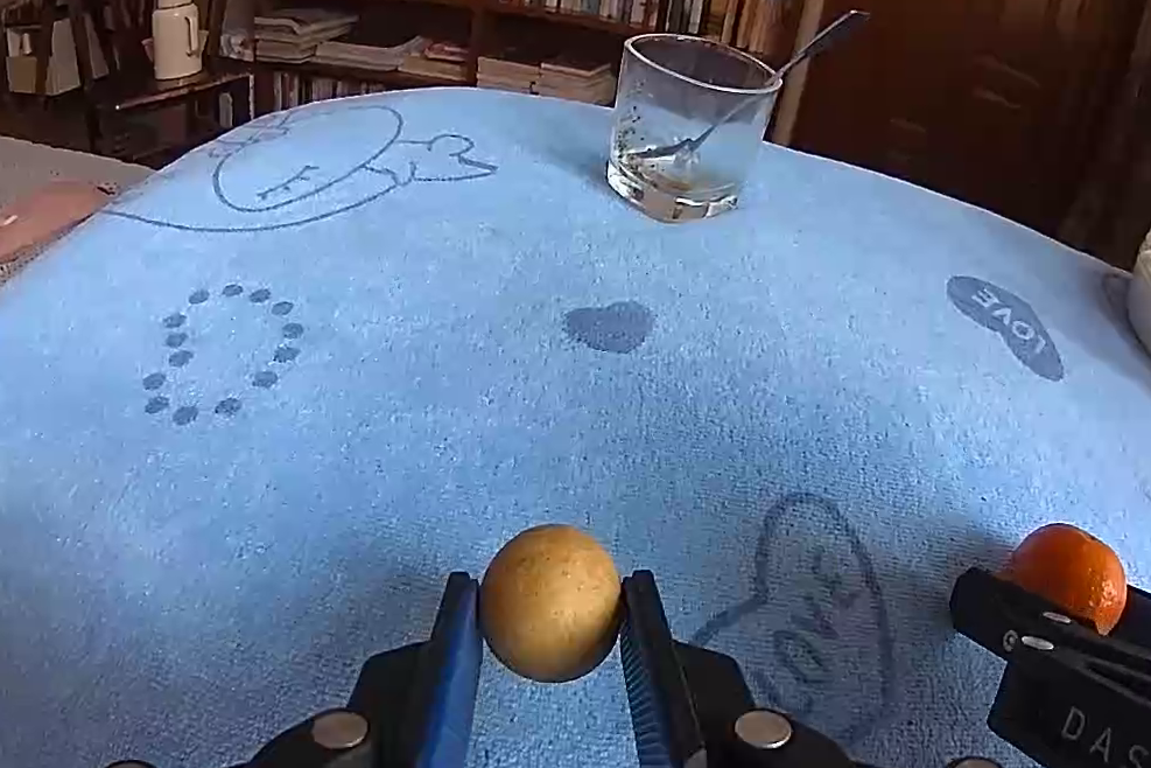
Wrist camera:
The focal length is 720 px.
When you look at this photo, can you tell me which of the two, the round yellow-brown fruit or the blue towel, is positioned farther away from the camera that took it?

The blue towel

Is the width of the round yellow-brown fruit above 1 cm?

Yes

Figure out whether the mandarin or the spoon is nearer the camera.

The mandarin

